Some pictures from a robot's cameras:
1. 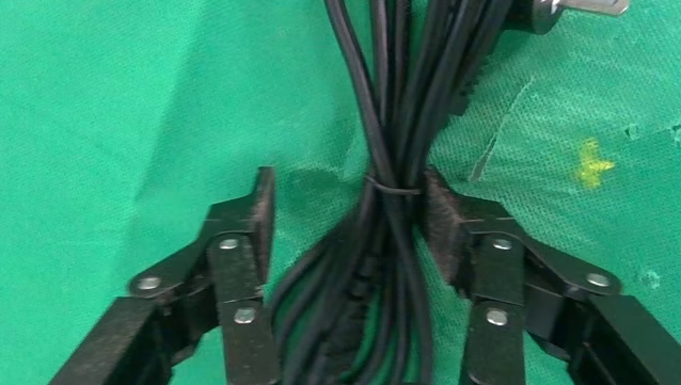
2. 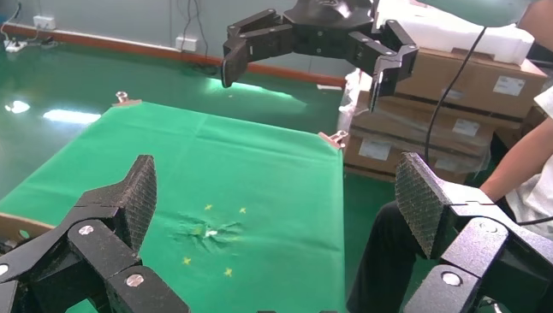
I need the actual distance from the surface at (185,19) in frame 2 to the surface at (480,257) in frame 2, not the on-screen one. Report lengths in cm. The surface at (480,257) in frame 2 lies at a distance from the surface at (185,19) in frame 2 of about 335.8cm.
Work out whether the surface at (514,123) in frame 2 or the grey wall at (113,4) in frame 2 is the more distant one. Comparing the surface at (514,123) in frame 2 with the grey wall at (113,4) in frame 2, the object at greater depth is the grey wall at (113,4) in frame 2.
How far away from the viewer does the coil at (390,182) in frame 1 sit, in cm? The coil at (390,182) in frame 1 appears at a camera distance of 15.0cm.
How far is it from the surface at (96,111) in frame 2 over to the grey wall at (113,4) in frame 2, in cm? Going straight from the surface at (96,111) in frame 2 to the grey wall at (113,4) in frame 2 covers 122.7cm.
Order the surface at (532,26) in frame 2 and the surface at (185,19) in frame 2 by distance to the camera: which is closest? Of the surface at (532,26) in frame 2 and the surface at (185,19) in frame 2, the lower depth value goes to the surface at (532,26) in frame 2.
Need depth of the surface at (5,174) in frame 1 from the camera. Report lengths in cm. The surface at (5,174) in frame 1 sits 19.7cm from the camera.
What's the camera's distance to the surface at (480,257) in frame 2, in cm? The z-distance from the camera to the surface at (480,257) in frame 2 is 10.0cm.
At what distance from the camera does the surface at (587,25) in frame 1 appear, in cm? The camera sees the surface at (587,25) in frame 1 at a depth of 14.8cm.
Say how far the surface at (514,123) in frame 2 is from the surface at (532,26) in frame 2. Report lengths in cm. The surface at (514,123) in frame 2 and the surface at (532,26) in frame 2 sit about 87.3cm from each other.
